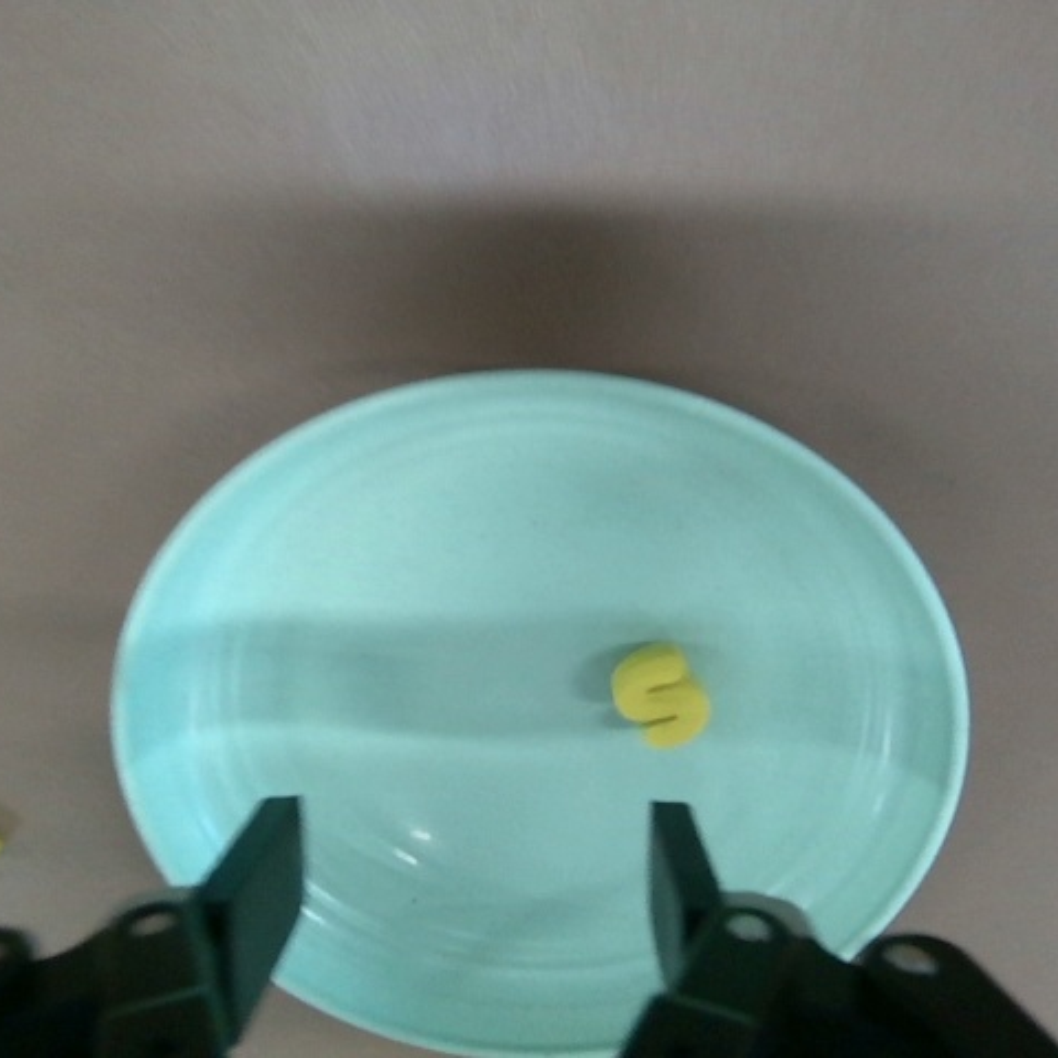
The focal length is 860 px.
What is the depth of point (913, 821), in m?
0.203
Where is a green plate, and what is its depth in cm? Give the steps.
Position in the image: (492, 532)
Endpoints: (158, 864), (910, 550)
Apparent size = sqrt((910 - 158)^2 + (864 - 550)^2) = 815 px
Real size ≈ 19.3 cm
Depth = focal length * real size / apparent size = 860 * 19.3 / 815 = 20.4 cm
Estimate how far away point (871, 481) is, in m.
0.195
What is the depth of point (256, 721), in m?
0.218
